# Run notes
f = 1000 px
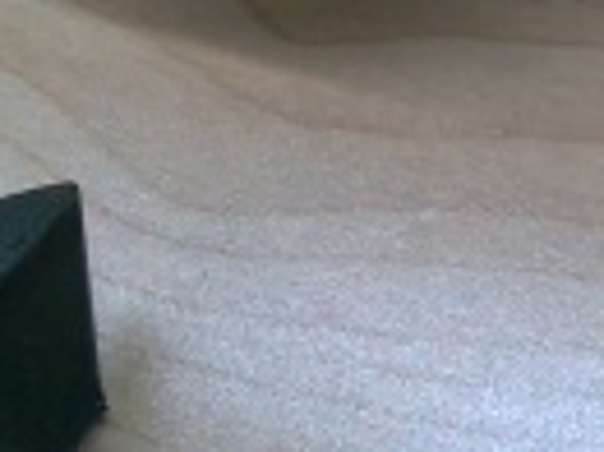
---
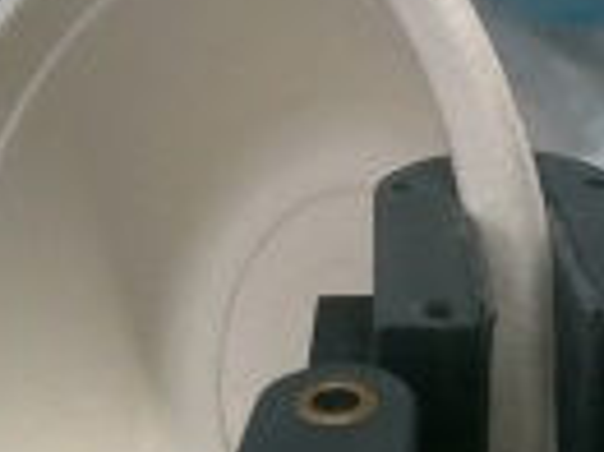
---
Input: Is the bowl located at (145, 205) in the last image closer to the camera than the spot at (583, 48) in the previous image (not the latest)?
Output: No.
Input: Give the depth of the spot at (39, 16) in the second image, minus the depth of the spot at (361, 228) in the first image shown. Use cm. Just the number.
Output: 8.6
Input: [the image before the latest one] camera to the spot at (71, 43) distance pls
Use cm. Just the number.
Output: 12.6
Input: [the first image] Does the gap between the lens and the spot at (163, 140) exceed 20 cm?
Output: No.
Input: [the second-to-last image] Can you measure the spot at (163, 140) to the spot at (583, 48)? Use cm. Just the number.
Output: 5.1
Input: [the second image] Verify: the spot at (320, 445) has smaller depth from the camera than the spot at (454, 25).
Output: Yes.
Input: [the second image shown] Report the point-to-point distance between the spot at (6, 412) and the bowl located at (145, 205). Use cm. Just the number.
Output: 4.9
